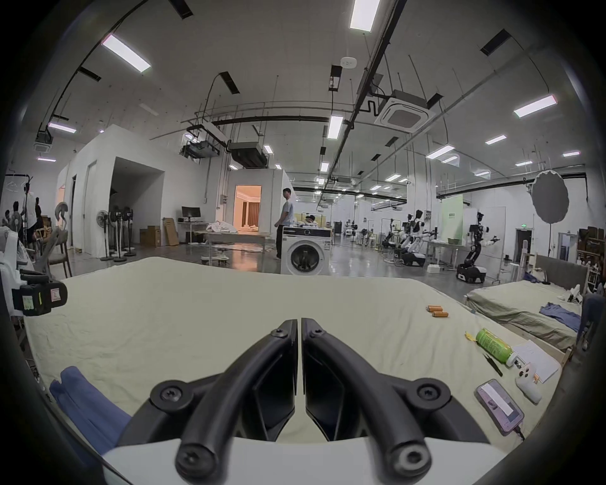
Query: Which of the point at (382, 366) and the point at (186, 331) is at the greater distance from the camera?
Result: the point at (186, 331)
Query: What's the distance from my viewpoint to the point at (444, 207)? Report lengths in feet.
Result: about 14.5ft
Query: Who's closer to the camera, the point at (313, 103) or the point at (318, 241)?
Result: the point at (318, 241)
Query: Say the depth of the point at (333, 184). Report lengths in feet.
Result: about 26.7ft
